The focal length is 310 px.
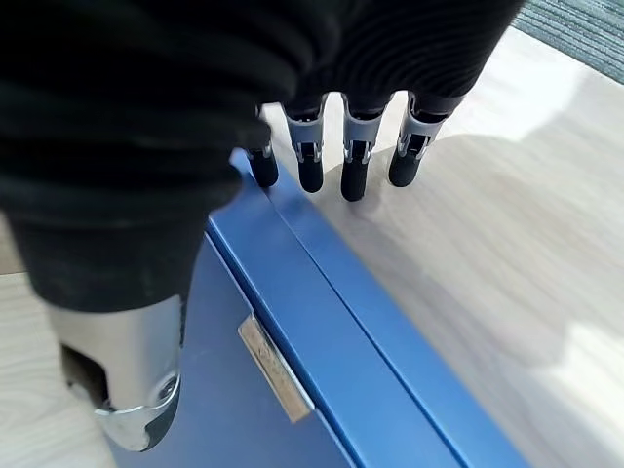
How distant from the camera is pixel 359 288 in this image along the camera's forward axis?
13.0 cm

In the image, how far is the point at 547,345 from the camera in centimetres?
13.5

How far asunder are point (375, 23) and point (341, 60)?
0.41 inches

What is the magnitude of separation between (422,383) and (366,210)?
92mm

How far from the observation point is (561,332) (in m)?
0.14

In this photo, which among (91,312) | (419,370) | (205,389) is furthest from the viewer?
(205,389)

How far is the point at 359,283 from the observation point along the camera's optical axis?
5.17 inches

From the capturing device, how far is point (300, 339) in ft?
0.36

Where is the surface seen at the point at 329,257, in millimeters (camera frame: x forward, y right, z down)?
(134, 14, 4)

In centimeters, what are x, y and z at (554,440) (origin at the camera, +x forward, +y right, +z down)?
(12.0, 10.2, 7.6)

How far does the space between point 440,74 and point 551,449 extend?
0.476 ft

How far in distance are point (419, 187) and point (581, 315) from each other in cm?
9.6

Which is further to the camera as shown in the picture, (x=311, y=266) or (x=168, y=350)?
(x=311, y=266)

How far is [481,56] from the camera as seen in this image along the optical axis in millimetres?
72

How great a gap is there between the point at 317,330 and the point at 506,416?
8.7 cm

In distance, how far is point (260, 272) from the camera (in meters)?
0.12

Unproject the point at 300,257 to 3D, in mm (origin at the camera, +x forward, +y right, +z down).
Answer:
(130, 1, 4)

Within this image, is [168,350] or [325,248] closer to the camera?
[168,350]

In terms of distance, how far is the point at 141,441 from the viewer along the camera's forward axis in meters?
0.09

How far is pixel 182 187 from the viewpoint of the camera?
0.171ft

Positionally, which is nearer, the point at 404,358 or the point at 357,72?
the point at 357,72

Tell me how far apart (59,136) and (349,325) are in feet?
0.35

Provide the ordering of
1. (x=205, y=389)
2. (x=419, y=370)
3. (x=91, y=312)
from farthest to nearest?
(x=205, y=389) → (x=419, y=370) → (x=91, y=312)
